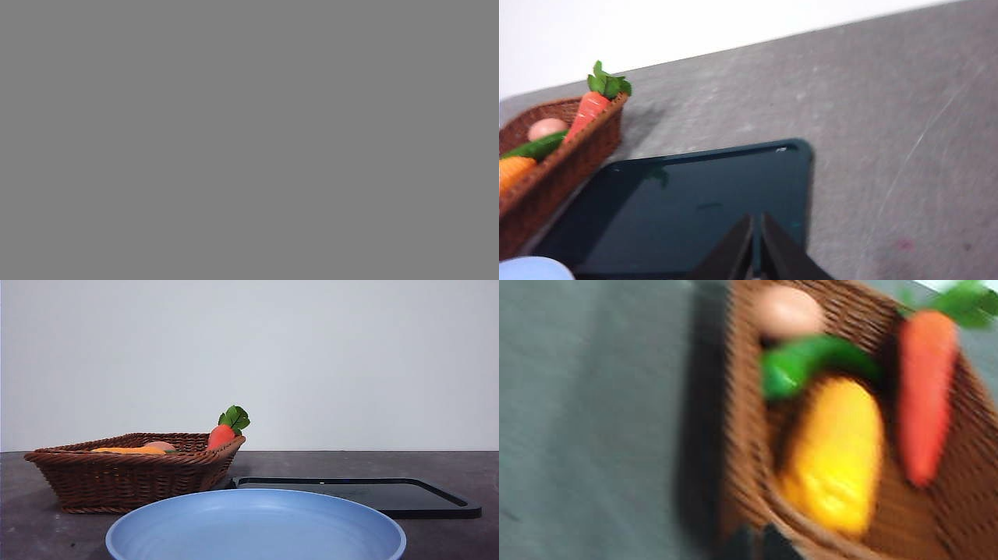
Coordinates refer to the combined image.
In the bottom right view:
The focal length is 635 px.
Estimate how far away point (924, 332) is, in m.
0.454
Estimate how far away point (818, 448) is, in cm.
29.5
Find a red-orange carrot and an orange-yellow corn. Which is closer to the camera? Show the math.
Red-orange carrot: pixel (925, 395), depth ~ 42.5 cm
Orange-yellow corn: pixel (835, 452), depth ~ 29.4 cm
Compare the depths: 29.4 < 42.5
Answer: orange-yellow corn
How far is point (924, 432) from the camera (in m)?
0.409
